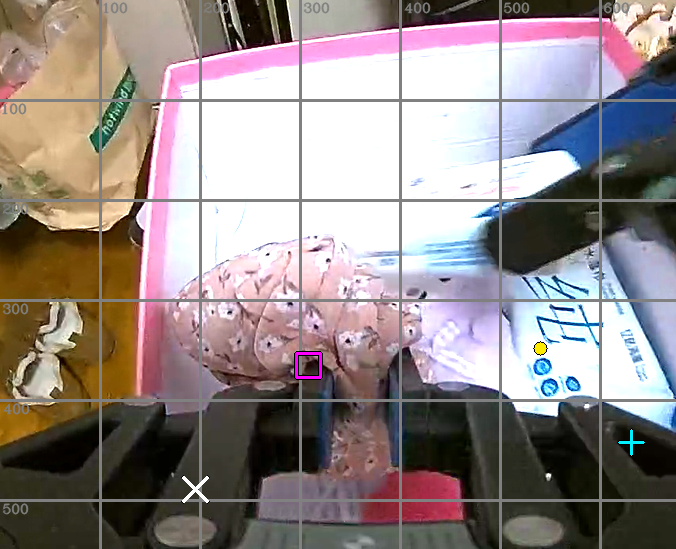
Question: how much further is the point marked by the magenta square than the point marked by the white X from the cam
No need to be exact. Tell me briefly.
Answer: Something like 7cm.

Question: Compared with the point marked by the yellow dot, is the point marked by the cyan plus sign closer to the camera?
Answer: yes

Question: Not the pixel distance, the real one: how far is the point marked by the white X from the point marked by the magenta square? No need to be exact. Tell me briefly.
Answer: About 7cm apart.

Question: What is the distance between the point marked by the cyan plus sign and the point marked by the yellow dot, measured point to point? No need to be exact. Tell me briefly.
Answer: Best guess: 16cm.

